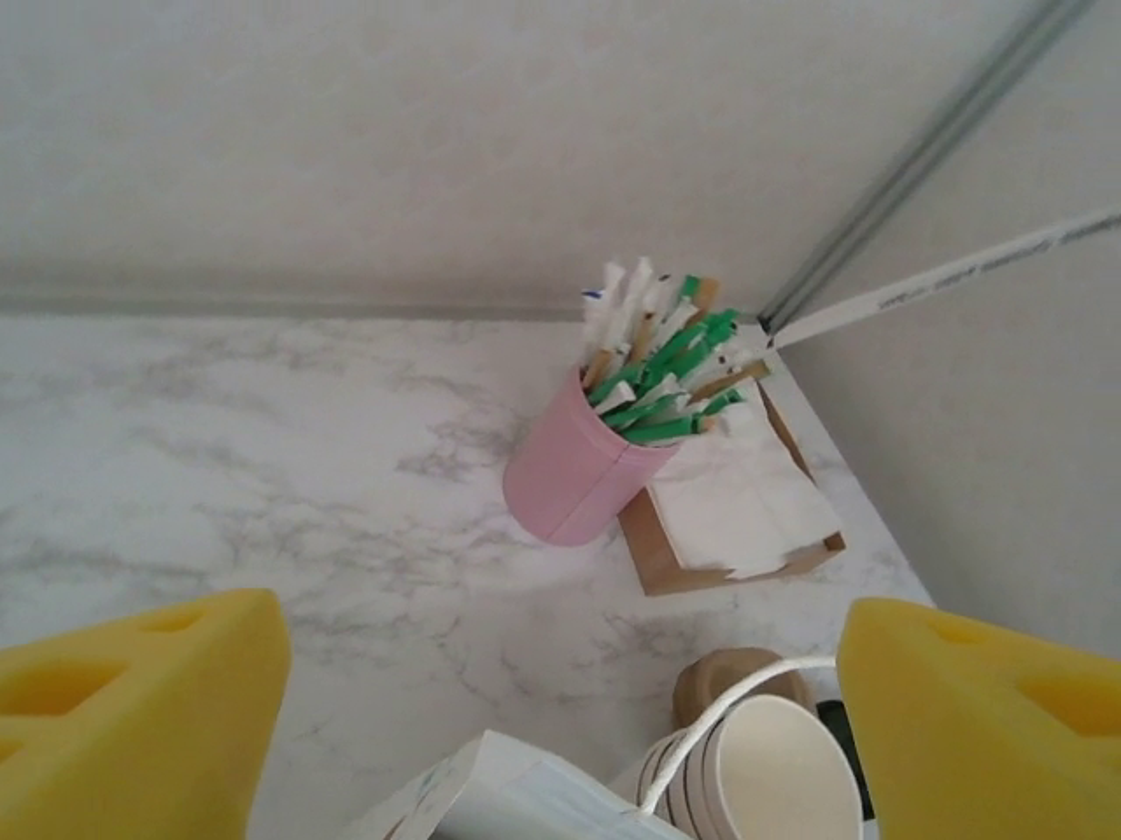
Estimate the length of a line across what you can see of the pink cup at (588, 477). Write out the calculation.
True span ≈ 9.7 cm
Endpoints: (529, 433), (624, 504)
Span in pixels = √((624 - 529)² + (504 - 433)²) = 119 px
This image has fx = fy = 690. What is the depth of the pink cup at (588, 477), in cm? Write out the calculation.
Distance from the camera = focal length · true span / span in pixels = 690 · 9.7 / 119 = 56.2 cm
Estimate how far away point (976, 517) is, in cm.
77.5
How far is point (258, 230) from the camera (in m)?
0.567
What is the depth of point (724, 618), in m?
0.623
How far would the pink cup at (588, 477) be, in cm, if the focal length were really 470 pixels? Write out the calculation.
Distance from the camera = focal length · true span / span in pixels = 470 · 9.7 / 119 = 38.3 cm
